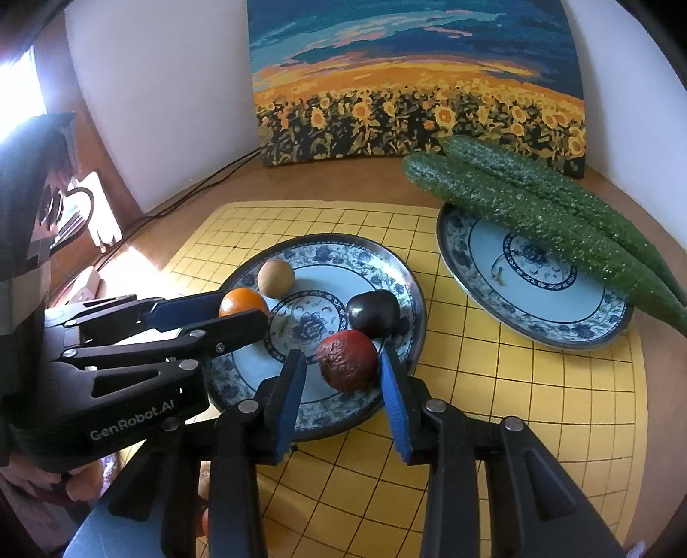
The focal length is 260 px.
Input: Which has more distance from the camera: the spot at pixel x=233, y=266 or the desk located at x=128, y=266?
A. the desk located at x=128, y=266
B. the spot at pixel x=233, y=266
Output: A.
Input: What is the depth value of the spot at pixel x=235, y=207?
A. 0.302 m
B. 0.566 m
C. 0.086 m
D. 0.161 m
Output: A.
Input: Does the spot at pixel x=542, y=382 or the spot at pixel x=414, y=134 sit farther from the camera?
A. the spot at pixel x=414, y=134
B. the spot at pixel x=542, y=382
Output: A.
